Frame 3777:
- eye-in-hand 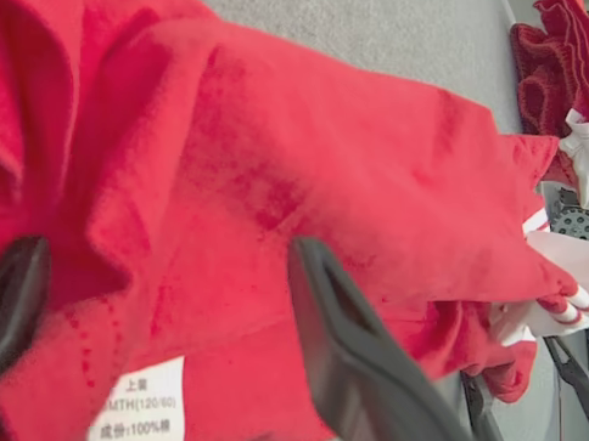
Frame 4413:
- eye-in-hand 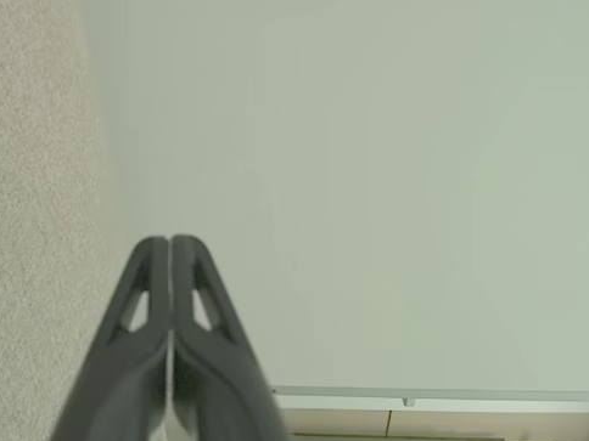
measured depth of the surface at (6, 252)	9.4 inches
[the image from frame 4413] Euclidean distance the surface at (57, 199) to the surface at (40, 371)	3.6 inches
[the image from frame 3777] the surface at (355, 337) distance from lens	3.3 inches
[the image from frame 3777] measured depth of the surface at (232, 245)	5.5 inches
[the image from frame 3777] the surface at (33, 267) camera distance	3.4 inches
